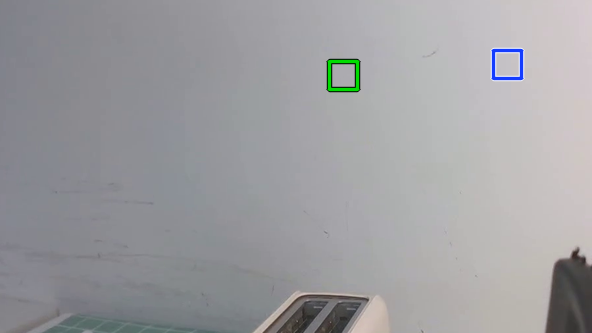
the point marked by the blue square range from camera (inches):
29.3
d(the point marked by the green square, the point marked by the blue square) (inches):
9.0
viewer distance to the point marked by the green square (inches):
33.4
